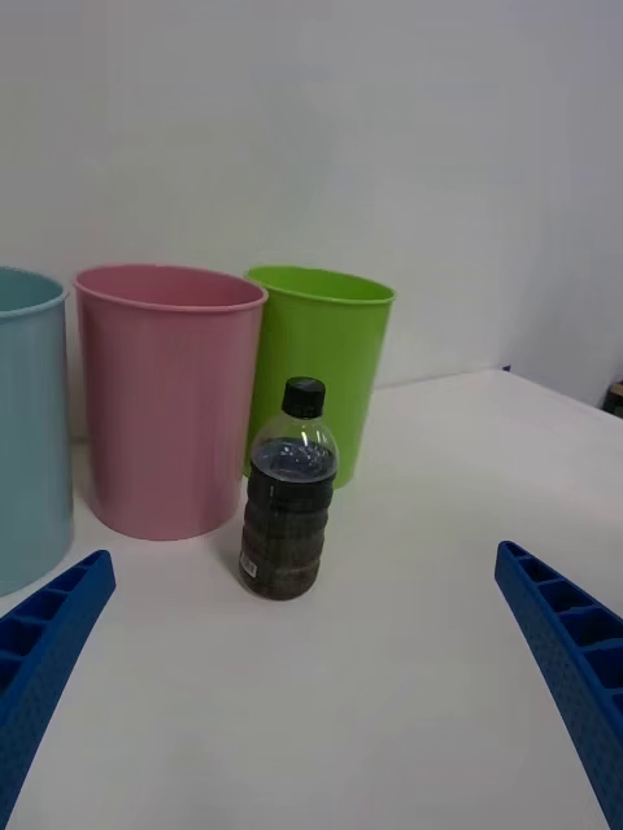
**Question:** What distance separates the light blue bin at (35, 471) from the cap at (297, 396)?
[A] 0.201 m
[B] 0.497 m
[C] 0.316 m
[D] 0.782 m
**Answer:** A

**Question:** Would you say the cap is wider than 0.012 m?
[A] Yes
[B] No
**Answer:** A

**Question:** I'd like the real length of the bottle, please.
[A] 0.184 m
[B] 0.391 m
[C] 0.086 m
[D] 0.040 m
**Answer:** A

